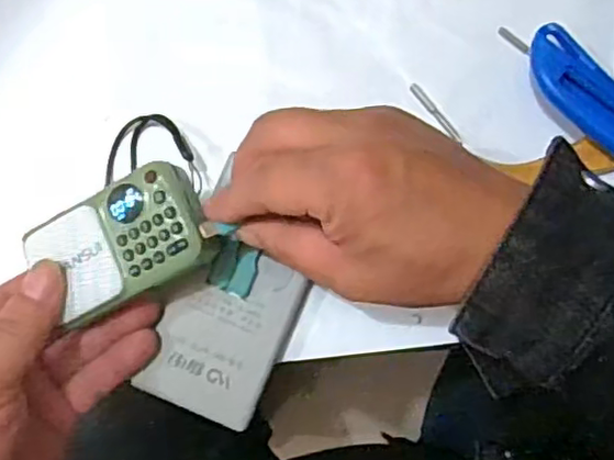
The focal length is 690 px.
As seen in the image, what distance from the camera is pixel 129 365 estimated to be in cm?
36.0

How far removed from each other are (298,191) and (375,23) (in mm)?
167

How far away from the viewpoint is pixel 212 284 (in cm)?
37.2

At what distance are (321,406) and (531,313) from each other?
2.717ft

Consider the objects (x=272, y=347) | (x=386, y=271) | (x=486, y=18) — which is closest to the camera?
(x=386, y=271)

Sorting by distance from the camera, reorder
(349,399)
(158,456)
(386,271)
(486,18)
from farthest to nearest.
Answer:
(349,399) → (158,456) → (486,18) → (386,271)

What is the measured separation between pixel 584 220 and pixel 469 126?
11.7cm

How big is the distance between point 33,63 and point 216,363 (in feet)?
0.671

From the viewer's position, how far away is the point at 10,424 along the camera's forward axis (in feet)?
1.022

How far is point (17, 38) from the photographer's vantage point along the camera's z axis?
399 millimetres

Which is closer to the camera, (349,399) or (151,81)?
(151,81)

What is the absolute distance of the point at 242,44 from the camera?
415 mm

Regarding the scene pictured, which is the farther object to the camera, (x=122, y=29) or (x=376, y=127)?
(x=122, y=29)

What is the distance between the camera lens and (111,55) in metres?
0.411

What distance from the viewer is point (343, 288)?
0.986 feet

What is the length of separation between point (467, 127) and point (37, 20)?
0.258m

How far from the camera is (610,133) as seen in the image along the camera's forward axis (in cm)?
36.3

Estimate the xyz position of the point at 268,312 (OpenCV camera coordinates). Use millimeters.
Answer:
(-20, 42, 368)

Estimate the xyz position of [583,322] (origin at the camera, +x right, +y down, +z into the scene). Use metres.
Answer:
(0.111, 0.036, 0.276)

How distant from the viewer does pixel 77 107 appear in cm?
40.8

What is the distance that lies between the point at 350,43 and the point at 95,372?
23.1 cm

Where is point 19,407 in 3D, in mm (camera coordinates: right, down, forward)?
(-128, 78, 316)

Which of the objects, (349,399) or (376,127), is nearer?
(376,127)
